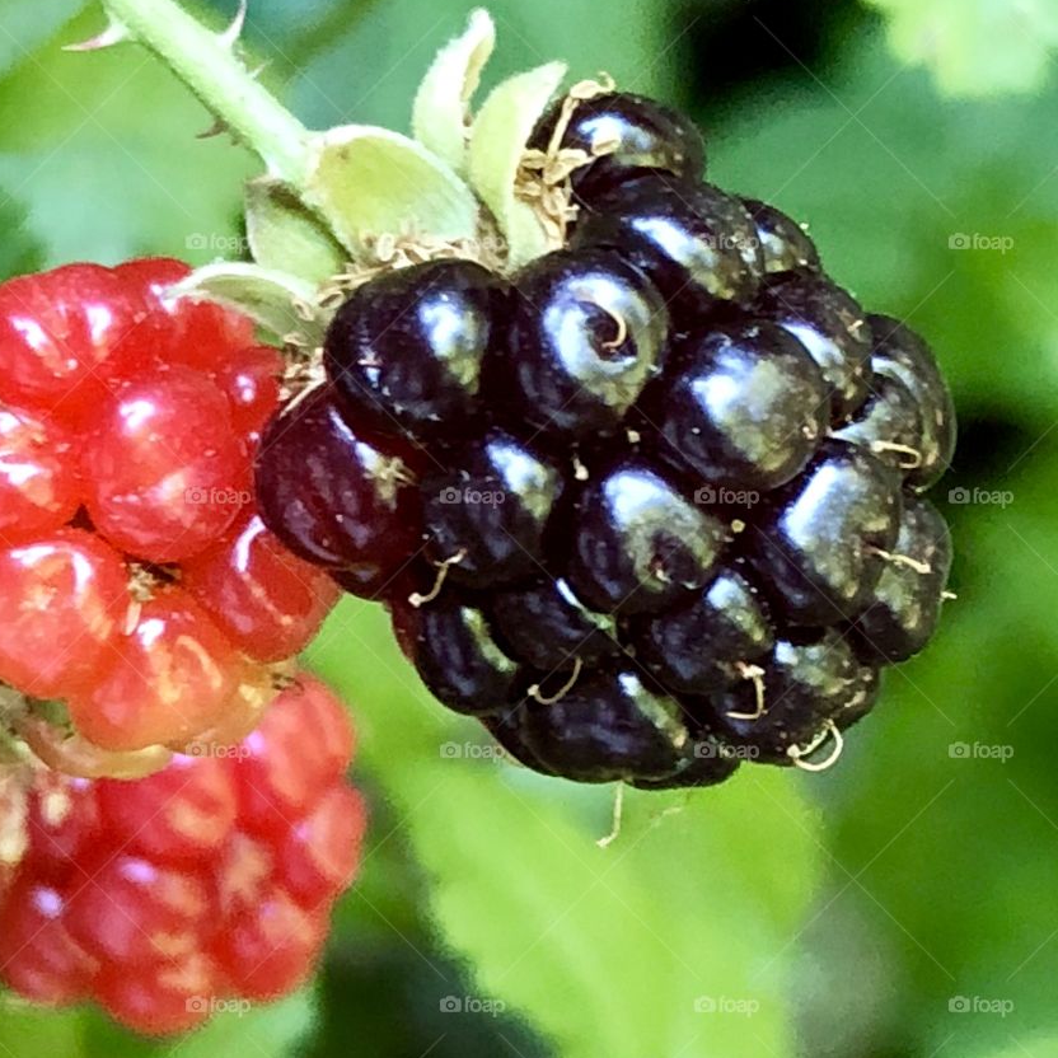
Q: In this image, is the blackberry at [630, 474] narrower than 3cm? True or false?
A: true
